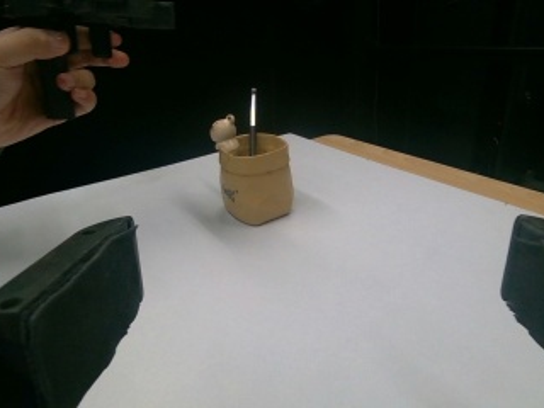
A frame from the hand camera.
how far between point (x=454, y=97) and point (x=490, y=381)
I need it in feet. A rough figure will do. 5 feet
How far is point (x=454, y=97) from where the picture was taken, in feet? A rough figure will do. 5 feet
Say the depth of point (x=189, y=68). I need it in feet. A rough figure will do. 3 feet
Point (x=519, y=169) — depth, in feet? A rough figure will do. 5 feet
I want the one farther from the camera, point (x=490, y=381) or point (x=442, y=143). point (x=442, y=143)
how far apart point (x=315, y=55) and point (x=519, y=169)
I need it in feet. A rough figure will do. 3 feet
